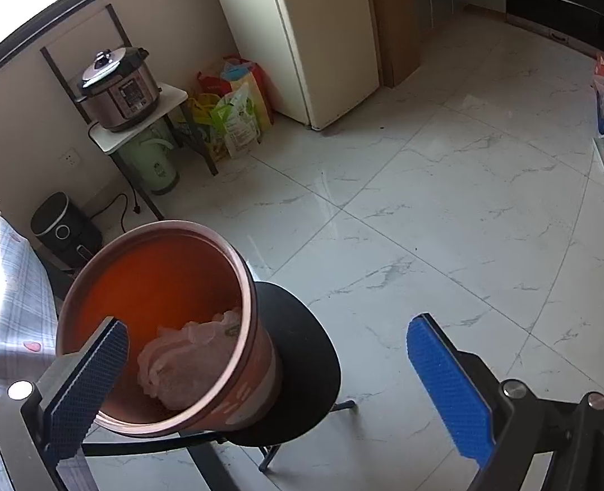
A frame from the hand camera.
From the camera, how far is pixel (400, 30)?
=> That's 1430 mm.
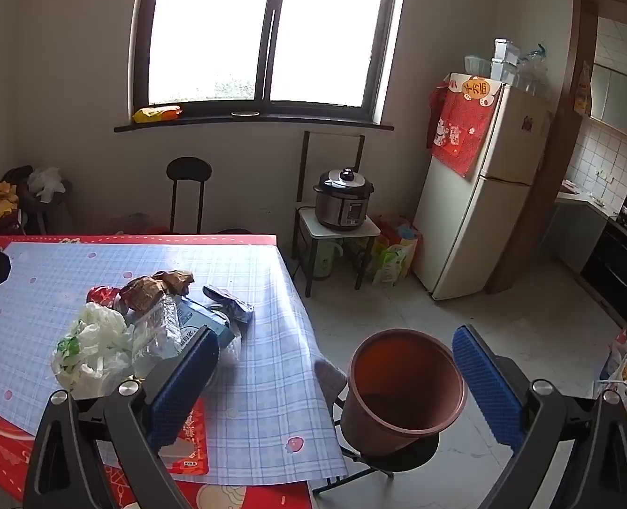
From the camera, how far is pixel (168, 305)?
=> That's 491 mm.
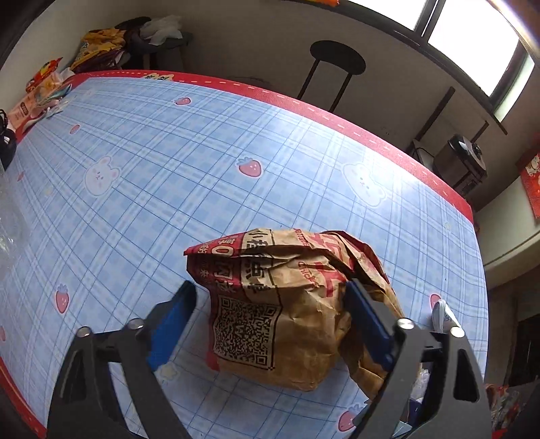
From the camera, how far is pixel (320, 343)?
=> That's 85 mm.
